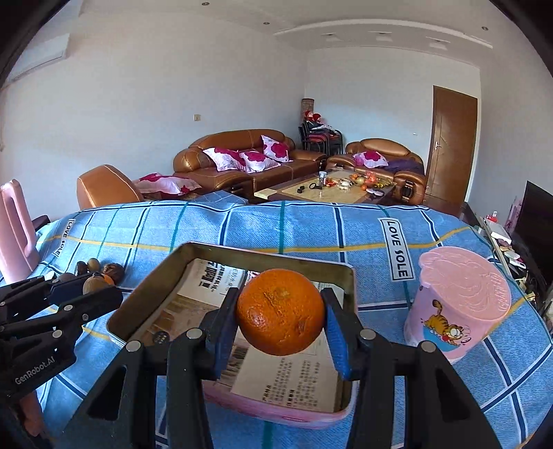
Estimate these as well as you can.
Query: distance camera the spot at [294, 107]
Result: 360 centimetres
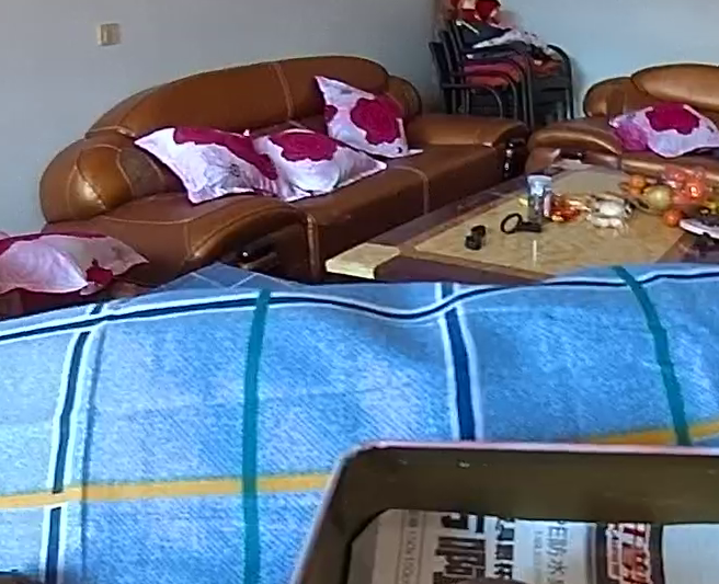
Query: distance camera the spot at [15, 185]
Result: 224 centimetres
